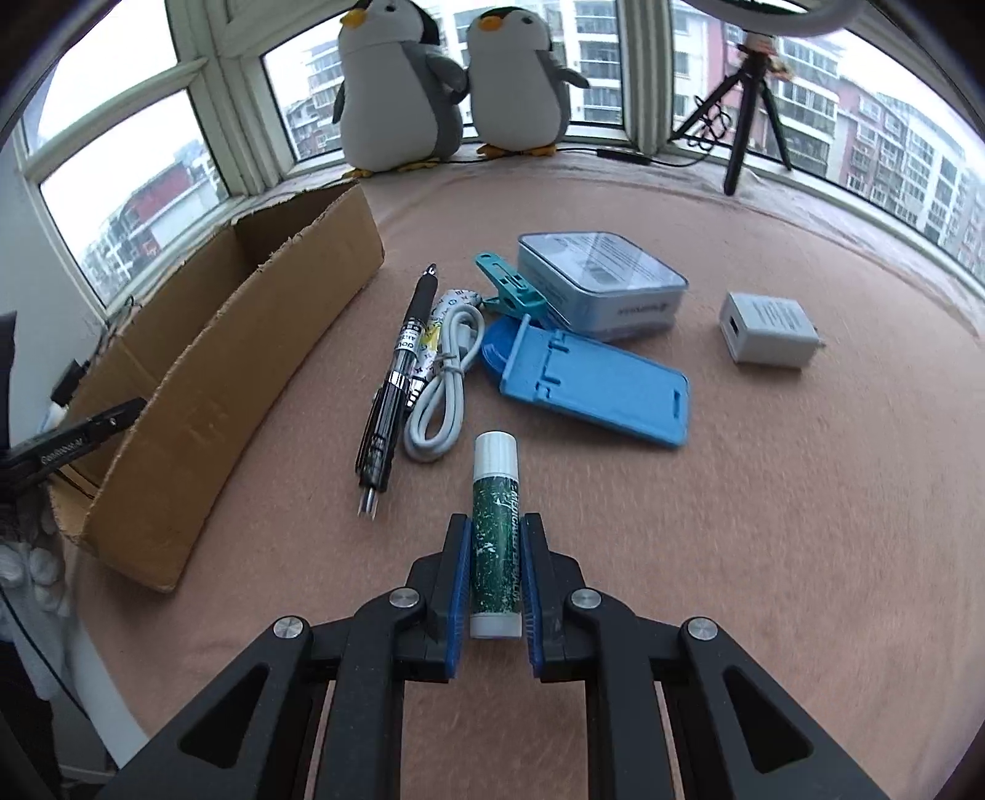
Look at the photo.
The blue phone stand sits 14.7 cm from the camera.
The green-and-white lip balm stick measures 1.4 cm across.
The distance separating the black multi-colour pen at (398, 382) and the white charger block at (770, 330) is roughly 17.3 cm.
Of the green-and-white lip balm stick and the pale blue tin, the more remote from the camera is the pale blue tin.
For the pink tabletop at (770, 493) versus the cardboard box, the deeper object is the cardboard box.
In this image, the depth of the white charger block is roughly 14.1 cm.
